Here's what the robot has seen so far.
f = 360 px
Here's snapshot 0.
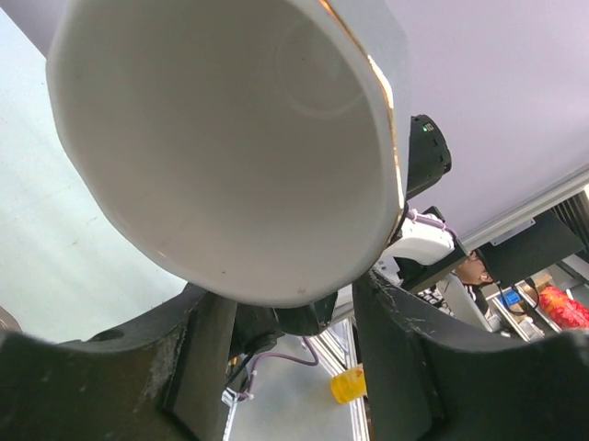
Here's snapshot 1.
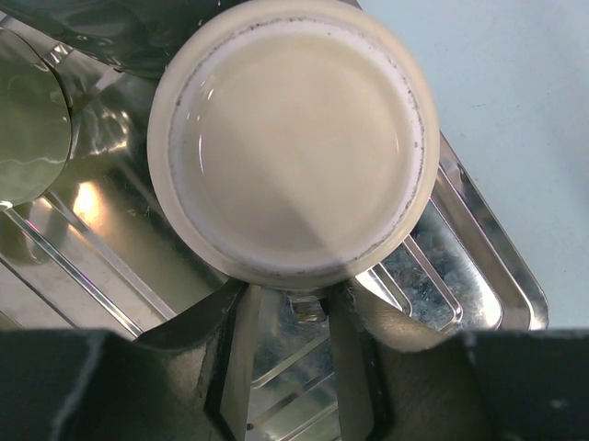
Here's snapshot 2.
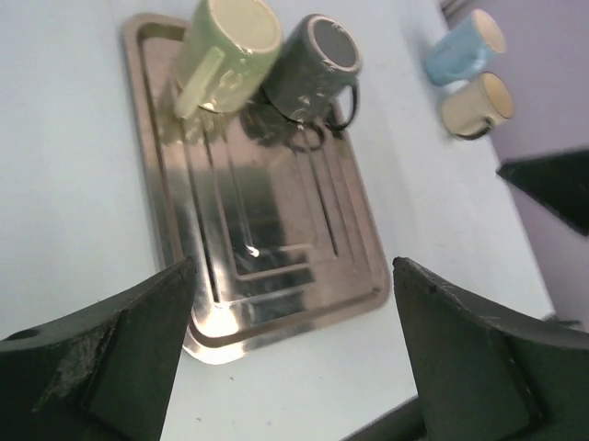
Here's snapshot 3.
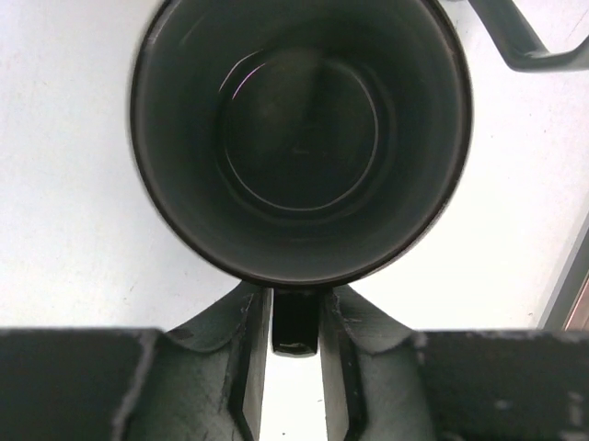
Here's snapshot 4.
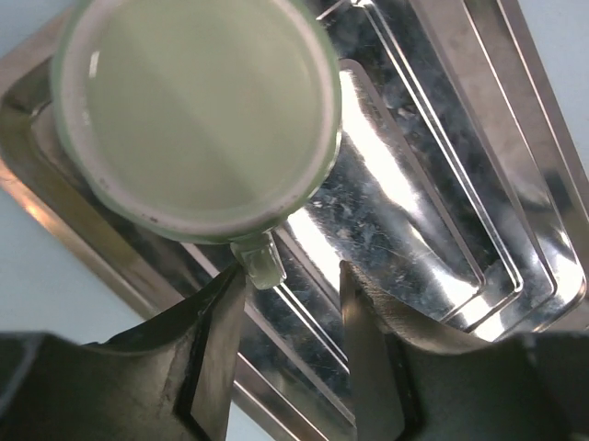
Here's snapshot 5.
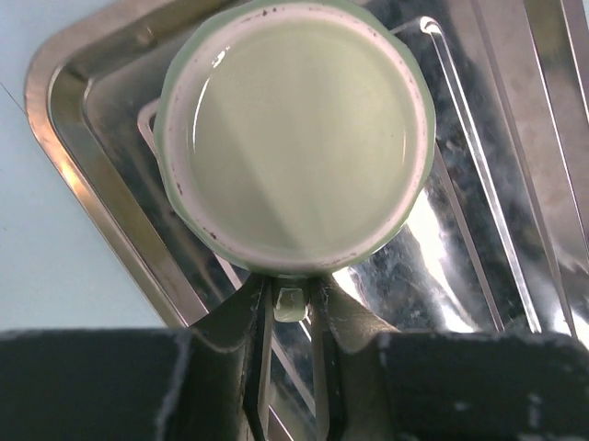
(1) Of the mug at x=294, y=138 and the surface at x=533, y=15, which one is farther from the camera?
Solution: the surface at x=533, y=15
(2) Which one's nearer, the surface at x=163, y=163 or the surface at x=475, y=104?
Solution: the surface at x=163, y=163
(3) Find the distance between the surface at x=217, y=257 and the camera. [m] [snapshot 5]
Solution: 0.197 metres
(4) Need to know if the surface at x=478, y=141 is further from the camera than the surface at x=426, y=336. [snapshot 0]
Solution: yes
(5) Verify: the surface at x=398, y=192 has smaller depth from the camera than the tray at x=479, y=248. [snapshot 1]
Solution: yes
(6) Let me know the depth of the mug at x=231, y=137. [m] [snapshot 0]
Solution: 0.118 metres
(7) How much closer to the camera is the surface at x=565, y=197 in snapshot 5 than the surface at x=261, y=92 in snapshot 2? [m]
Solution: 0.218 metres
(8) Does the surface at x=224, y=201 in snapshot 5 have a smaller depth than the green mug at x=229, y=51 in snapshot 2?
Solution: yes
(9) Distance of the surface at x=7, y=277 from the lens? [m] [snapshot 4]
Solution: 0.183 metres
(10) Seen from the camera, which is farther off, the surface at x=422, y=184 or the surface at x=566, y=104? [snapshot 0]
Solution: the surface at x=566, y=104
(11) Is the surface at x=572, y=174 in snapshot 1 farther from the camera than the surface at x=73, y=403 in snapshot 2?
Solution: yes
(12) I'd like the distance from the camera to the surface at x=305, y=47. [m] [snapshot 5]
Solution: 0.093 metres
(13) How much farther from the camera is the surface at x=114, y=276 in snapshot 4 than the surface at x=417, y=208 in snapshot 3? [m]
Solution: 0.093 metres
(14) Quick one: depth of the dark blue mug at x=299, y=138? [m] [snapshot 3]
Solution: 0.125 metres
